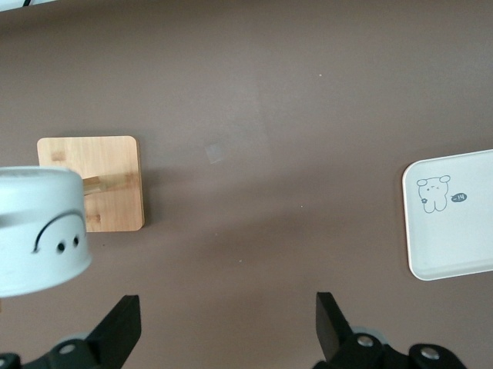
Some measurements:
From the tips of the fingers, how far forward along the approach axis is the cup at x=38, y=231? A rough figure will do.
7 cm
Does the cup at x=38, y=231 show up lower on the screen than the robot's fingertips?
no
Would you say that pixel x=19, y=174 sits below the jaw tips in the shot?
no
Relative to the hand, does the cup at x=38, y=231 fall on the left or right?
left
